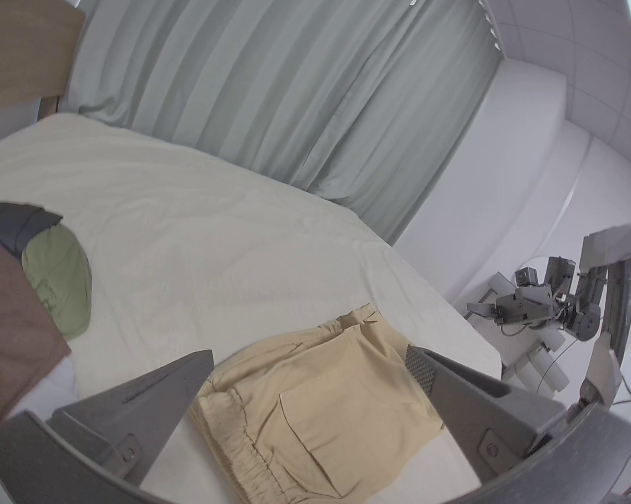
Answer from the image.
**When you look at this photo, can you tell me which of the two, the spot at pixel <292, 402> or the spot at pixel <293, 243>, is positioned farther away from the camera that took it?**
The spot at pixel <293, 243>.

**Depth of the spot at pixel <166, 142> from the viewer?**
75 centimetres.

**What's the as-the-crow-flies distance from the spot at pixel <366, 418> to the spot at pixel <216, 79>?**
127 centimetres.

